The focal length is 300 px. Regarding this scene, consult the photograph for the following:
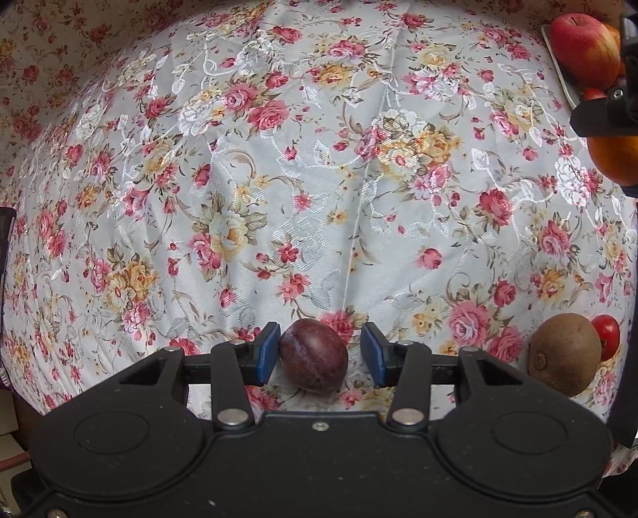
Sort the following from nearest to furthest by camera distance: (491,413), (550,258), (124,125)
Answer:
(491,413) < (550,258) < (124,125)

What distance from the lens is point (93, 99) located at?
0.22 m

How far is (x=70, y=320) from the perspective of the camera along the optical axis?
18.4cm

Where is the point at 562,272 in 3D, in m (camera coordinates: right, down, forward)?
(0.168, 0.009, 0.157)

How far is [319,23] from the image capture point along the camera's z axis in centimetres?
19.9

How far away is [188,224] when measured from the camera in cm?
18.4

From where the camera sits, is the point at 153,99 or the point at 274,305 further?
the point at 153,99

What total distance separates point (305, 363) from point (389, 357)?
0.156 ft

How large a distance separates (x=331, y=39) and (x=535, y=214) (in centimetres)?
20.6

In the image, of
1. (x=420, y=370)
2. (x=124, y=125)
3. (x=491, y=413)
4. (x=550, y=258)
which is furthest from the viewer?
(x=124, y=125)

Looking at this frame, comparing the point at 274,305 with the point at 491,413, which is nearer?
the point at 491,413

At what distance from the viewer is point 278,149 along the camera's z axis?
0.606ft

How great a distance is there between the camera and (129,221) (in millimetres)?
187

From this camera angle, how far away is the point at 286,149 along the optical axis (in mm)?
184

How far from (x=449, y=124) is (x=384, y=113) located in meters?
0.05

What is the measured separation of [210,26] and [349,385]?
1.095 ft

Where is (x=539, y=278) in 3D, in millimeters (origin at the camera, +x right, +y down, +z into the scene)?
(144, 13, 159)

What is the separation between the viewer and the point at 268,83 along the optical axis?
0.19 m

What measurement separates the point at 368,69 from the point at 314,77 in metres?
0.04

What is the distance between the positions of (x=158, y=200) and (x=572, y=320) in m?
0.28

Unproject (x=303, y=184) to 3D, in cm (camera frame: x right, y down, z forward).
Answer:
(-1.1, -4.6, 18.0)

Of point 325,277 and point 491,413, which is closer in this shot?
point 491,413

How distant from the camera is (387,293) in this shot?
0.548 feet
